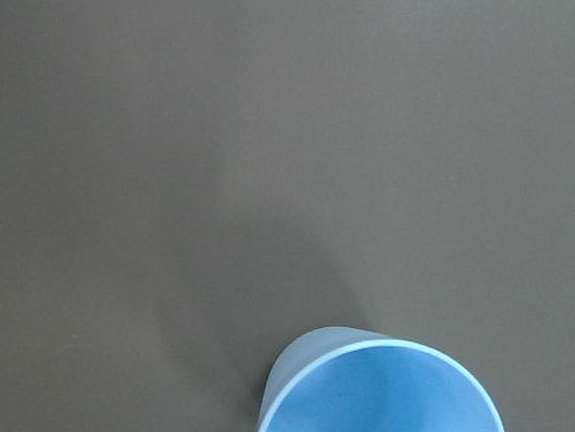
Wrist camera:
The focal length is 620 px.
Camera-to-spot at pixel x=197, y=23 range? A rough figure will do.
Answer:
26 cm
Camera-to-spot at pixel x=96, y=122 range? A rough figure will do.
Answer:
25 cm
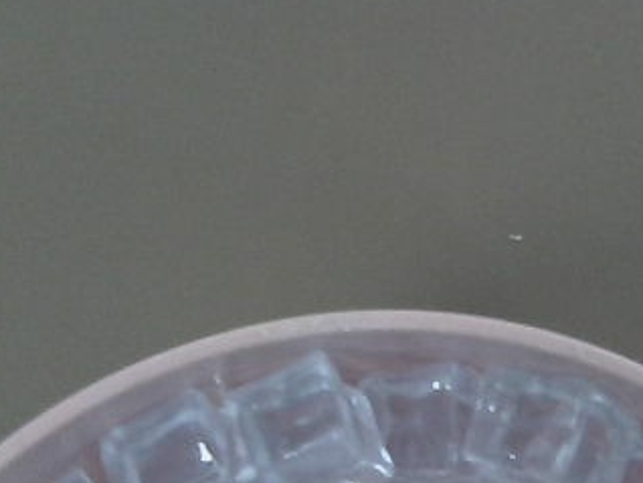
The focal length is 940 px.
Camera-to-spot at pixel x=152, y=461 range? A rough figure will do.
Answer:
18 cm
Camera-to-spot at pixel x=162, y=302 range? A rough figure will do.
Answer:
26 cm
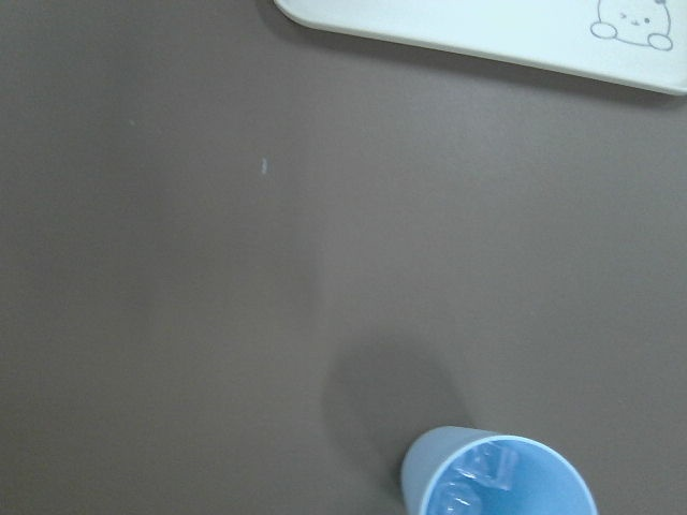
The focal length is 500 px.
Camera-to-spot at pixel x=385, y=344 range? A rough figure will do.
Answer:
29 cm
Camera-to-spot at pixel x=483, y=215 range? A rough figure will do.
Answer:
31 cm
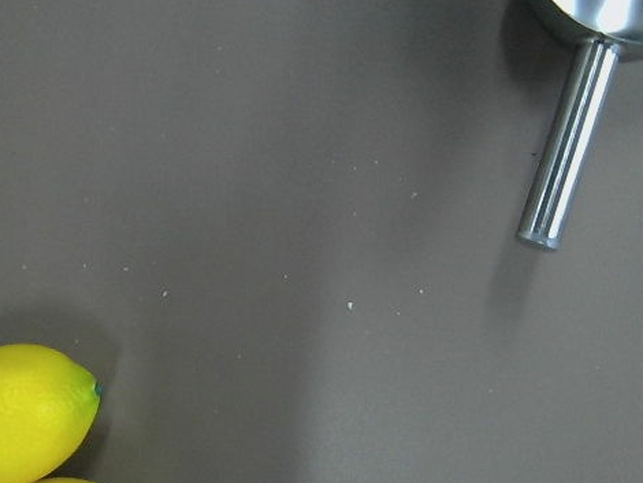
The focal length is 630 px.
Camera-to-spot at pixel x=506, y=271 range? A rough figure will do.
Answer:
32 cm
Camera-to-spot at pixel x=552, y=334 range? A rough figure will do.
Answer:
32 cm
